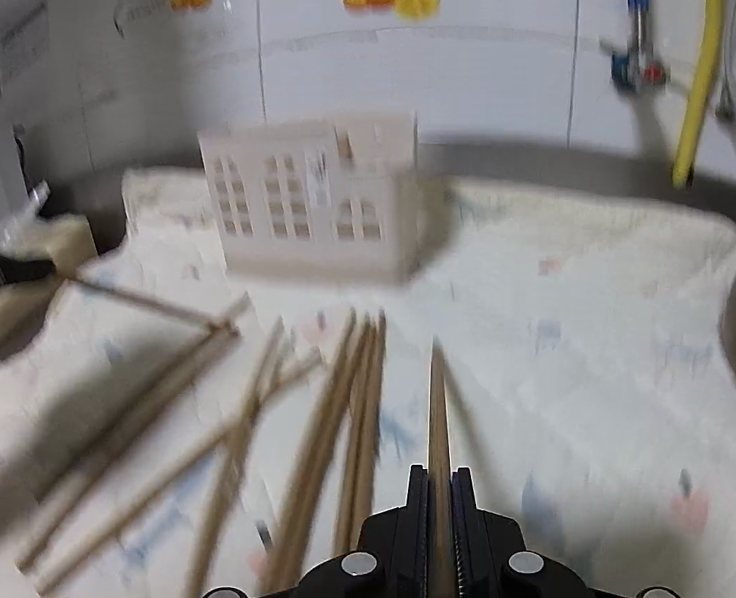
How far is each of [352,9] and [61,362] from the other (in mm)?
437

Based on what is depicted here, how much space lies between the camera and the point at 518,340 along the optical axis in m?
0.296

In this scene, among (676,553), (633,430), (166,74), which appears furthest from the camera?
(166,74)

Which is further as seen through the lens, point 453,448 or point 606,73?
point 606,73

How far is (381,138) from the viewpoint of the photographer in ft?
1.187

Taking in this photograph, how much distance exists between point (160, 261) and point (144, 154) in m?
0.189

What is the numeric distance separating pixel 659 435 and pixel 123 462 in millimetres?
328

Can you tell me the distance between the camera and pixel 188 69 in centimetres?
45.9

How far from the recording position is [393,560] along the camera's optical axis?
0.073m

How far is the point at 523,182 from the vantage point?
405mm

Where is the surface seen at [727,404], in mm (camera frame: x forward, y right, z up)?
(213, 241, -62)

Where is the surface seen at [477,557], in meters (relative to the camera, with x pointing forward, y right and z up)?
(0.072, 0.020, -0.050)

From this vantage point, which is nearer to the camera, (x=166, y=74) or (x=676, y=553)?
(x=676, y=553)

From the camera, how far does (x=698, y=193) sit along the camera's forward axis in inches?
13.50

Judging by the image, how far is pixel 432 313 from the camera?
33.4cm

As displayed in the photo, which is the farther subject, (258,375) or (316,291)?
(316,291)

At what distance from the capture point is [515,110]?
15.53 inches

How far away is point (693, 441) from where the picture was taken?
19.4 cm

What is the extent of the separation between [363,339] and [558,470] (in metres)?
0.159

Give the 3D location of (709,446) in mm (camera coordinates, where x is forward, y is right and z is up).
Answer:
(188, 200, -81)

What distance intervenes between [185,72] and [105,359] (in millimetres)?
358

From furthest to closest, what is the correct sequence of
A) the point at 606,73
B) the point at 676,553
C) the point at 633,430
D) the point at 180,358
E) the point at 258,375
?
the point at 606,73, the point at 180,358, the point at 258,375, the point at 633,430, the point at 676,553

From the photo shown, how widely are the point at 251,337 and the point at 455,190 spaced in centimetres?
24.0
